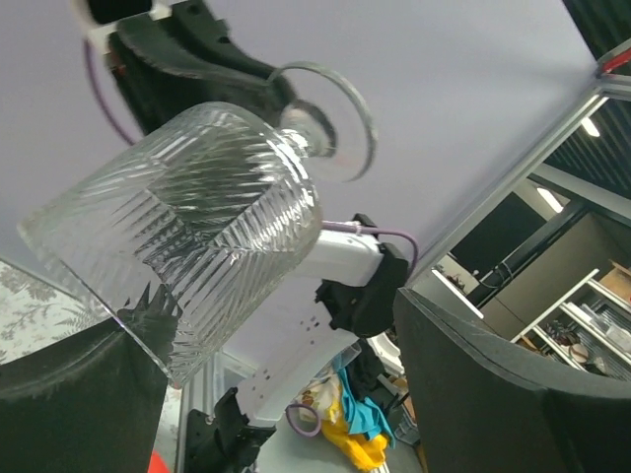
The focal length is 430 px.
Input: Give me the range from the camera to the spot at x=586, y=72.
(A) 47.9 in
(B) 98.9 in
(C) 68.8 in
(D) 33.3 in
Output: (D) 33.3 in
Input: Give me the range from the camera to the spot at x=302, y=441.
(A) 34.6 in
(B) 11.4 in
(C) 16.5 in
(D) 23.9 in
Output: (A) 34.6 in
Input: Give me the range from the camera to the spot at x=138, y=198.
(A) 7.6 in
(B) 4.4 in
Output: (B) 4.4 in
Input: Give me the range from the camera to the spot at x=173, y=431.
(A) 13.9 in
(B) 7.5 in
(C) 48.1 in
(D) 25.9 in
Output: (D) 25.9 in
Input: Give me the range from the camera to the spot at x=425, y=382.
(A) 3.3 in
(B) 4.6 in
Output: (B) 4.6 in
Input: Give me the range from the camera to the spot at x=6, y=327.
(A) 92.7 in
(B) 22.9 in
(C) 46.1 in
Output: (B) 22.9 in
